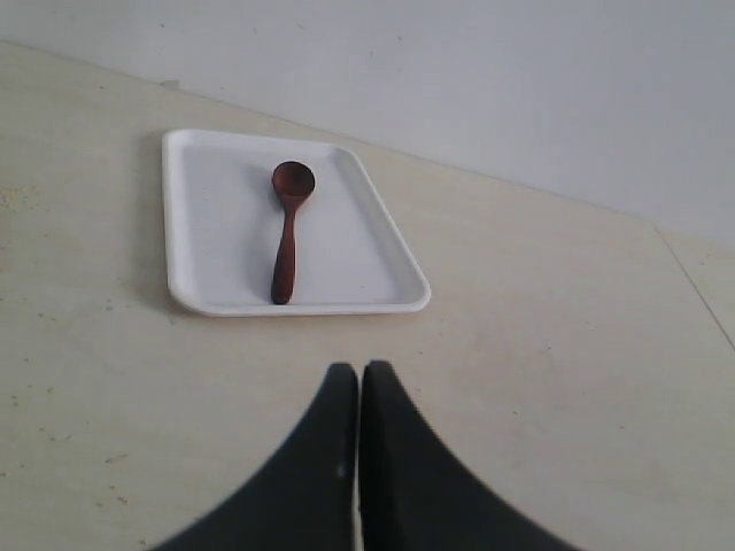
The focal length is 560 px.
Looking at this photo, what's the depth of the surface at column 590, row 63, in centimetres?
The surface at column 590, row 63 appears at a camera distance of 59.4 cm.
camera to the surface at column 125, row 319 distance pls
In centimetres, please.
From the lens, the surface at column 125, row 319 is about 35.9 cm away.
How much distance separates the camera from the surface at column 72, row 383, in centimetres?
The z-distance from the camera to the surface at column 72, row 383 is 31.3 cm.
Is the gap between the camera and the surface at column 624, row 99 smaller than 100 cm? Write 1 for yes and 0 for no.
1
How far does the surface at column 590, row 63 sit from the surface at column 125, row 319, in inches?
The surface at column 125, row 319 and the surface at column 590, row 63 are 20.1 in apart.
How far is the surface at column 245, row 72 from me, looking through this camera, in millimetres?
In this image, the depth of the surface at column 245, row 72 is roughly 637 mm.
